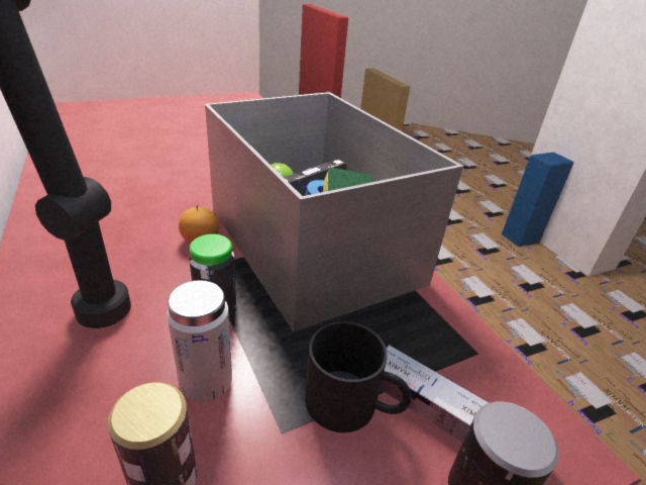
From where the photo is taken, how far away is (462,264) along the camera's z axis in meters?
2.174

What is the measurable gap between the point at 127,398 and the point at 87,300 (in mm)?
269

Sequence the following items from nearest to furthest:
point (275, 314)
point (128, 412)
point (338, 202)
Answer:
point (128, 412) < point (338, 202) < point (275, 314)

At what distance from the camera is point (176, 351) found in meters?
0.483

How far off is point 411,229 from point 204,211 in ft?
1.198

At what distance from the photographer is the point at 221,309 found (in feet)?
1.535

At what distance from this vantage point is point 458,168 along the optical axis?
2.042ft

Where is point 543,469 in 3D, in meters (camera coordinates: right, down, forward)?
(0.189, 0.194, 0.379)

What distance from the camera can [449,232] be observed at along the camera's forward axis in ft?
7.904

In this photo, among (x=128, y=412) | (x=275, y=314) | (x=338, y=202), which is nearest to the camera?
(x=128, y=412)

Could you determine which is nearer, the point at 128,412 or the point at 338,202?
the point at 128,412

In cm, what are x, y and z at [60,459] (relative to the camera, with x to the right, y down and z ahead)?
(-28.1, 23.1, 45.6)

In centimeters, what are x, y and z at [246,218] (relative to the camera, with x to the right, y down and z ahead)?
(-12.4, -3.9, 70.9)

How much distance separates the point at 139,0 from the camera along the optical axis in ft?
4.347

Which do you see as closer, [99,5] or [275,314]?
[275,314]

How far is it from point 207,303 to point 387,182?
272mm

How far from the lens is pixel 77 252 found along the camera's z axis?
0.549m

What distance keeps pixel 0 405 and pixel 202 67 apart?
128.4cm

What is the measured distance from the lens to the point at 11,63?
431 millimetres

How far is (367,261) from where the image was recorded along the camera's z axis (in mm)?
632

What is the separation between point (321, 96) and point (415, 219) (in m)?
0.384

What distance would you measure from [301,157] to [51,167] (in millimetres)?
527
